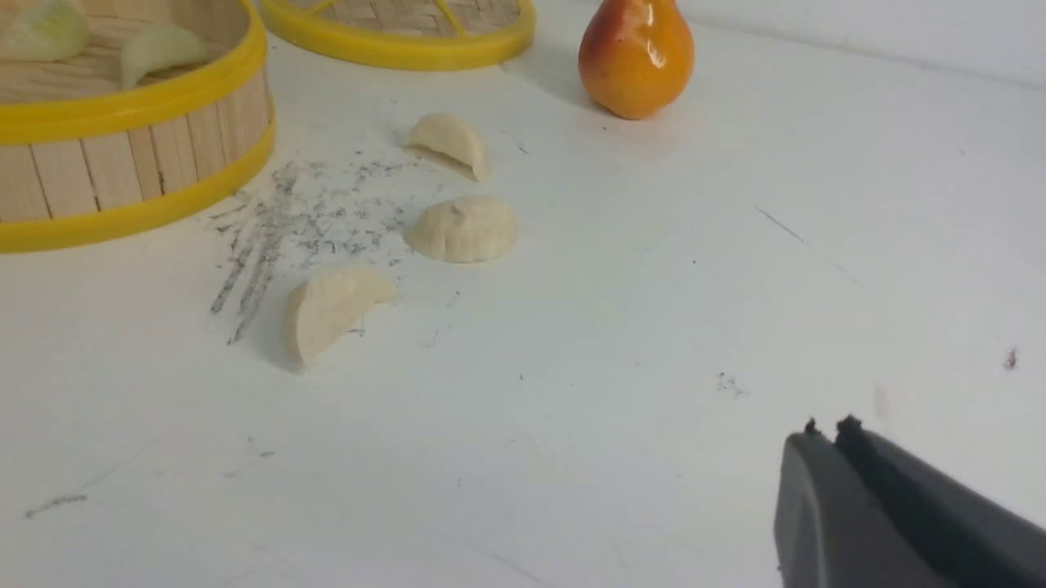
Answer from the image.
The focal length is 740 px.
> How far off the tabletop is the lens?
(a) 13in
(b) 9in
(b) 9in
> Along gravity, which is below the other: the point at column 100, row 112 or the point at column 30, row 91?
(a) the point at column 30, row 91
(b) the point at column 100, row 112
(a) the point at column 30, row 91
